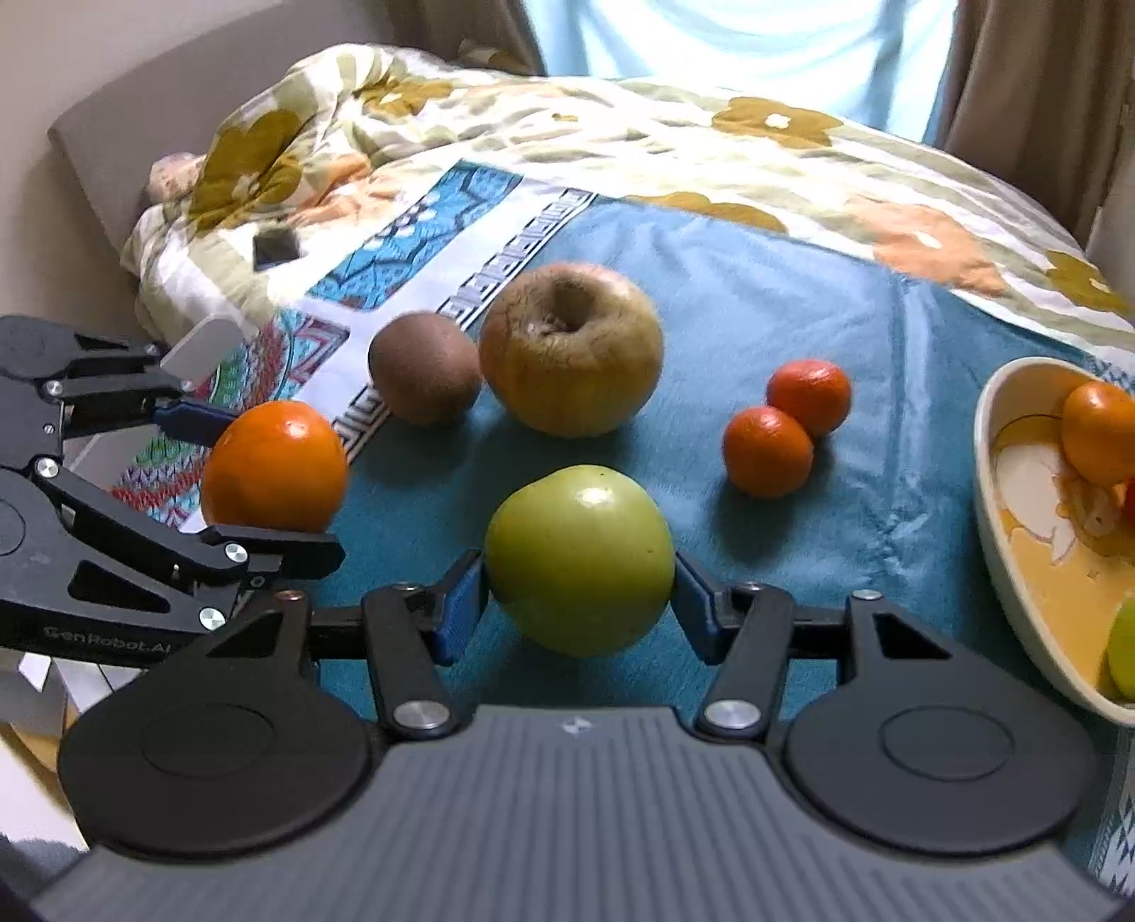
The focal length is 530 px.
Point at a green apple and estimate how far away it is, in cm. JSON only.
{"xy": [579, 557], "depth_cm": 11.6}
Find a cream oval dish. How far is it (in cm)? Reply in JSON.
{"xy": [1014, 525], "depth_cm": 17.9}
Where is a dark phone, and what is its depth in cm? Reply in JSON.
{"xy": [275, 247], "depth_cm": 74.1}
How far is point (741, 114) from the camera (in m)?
0.95
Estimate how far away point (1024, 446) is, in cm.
20.3
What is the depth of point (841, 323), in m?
0.27
